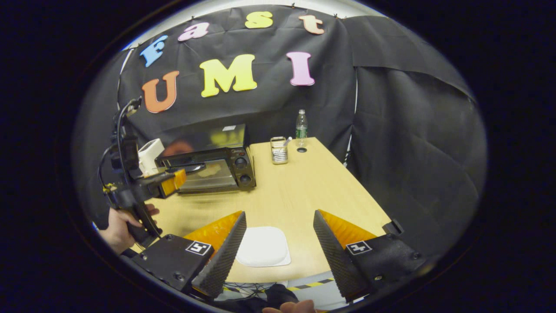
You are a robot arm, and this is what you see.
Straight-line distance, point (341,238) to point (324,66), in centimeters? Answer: 108.1 cm
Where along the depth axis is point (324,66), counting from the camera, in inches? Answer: 28.8 in
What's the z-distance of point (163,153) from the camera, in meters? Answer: 0.389 m
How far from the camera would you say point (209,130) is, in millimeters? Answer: 552 mm
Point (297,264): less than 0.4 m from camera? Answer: yes
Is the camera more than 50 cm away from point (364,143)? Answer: yes
